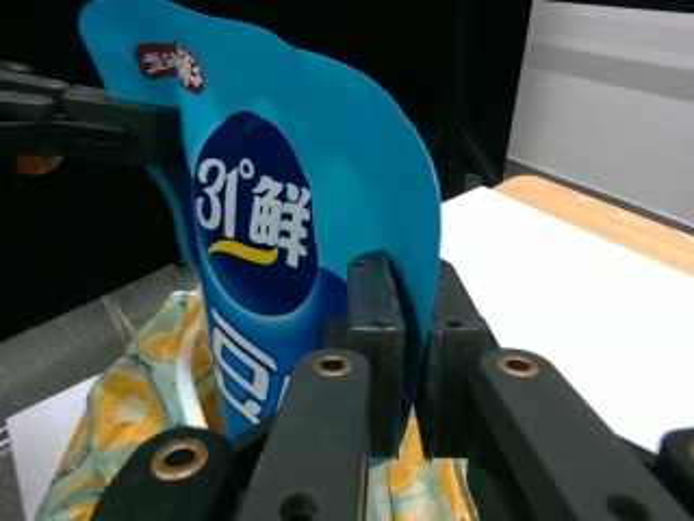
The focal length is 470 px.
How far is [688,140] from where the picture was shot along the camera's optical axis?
4.050 feet

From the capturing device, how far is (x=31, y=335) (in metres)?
1.324

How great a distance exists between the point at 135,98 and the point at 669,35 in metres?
1.430

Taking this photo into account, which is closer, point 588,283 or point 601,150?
point 588,283

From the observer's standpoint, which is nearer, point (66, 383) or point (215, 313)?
point (215, 313)

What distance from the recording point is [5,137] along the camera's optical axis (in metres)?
0.156

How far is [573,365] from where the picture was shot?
1.094 ft

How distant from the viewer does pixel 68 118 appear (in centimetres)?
16.2

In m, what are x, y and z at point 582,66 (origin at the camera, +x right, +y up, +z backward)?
(0.695, 0.573, -1.370)

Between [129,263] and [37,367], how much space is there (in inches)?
14.02

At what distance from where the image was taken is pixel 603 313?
373 millimetres

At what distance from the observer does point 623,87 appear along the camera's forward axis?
130.4cm

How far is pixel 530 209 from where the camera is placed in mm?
500

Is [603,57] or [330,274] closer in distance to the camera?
[330,274]

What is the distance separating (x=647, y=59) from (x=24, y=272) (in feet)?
5.440

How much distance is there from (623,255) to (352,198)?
40.7 centimetres

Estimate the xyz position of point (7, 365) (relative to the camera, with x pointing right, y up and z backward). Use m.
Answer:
(-0.891, -0.277, -1.244)
